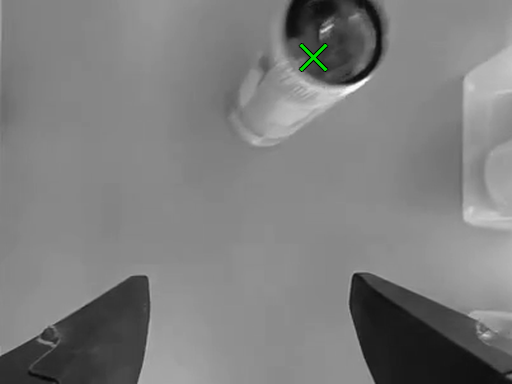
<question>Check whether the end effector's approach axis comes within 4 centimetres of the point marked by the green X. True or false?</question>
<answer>False</answer>
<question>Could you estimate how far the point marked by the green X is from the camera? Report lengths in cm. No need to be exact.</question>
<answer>Depth: 21 centimetres.</answer>
